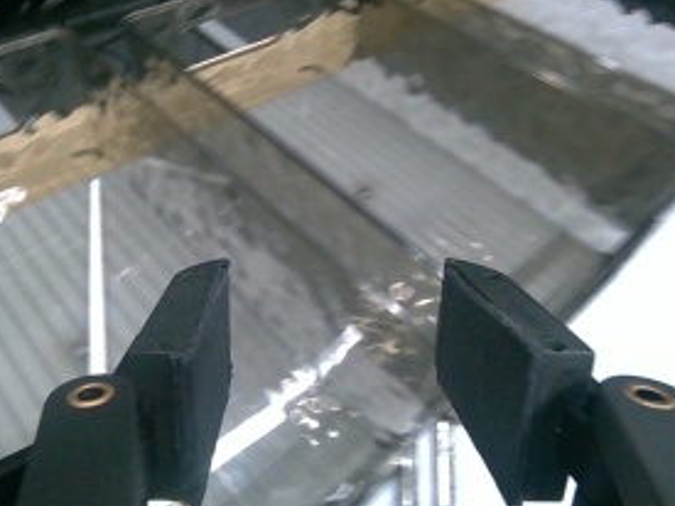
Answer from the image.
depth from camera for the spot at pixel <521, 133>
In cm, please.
~32.3 cm

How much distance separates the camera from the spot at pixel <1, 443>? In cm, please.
~19.7 cm

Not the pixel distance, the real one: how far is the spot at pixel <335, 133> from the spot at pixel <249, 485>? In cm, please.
~23.3 cm

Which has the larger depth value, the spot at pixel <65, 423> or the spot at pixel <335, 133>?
the spot at pixel <335, 133>

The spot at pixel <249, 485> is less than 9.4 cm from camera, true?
no

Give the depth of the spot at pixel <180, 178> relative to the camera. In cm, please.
~24.7 cm

